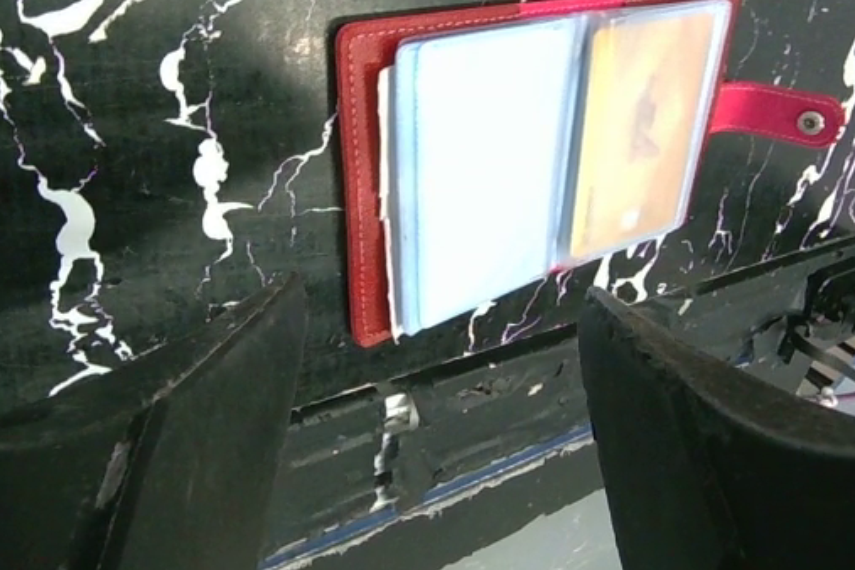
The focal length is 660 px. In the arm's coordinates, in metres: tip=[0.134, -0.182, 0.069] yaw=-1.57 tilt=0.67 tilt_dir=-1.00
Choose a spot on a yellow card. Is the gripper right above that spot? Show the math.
Yellow card: at (648, 78)
Going straight down, the gripper lands at: (332, 193)
Offset right in the image ~ 0.114 m
Offset up in the image ~ 0.016 m
Image right, in the arm's axes = (cos(yaw), sin(yaw)) = (cos(-1.57), sin(-1.57)) = (0.001, -1.000)
Image up, in the arm's axes = (-sin(yaw), cos(yaw)) = (1.000, 0.001)
Move = offset right * image right + offset up * image up = 0.114 * (0.001, -1.000) + 0.016 * (1.000, 0.001) = (0.016, -0.114) m
Target = tip + move = (0.134, -0.182) + (0.016, -0.114) = (0.150, -0.296) m
Distance to move = sqrt(0.016**2 + (-0.114)**2) = 0.115 m
Lined up (within 0.02 m)? 0.115 >= 0.02, so no
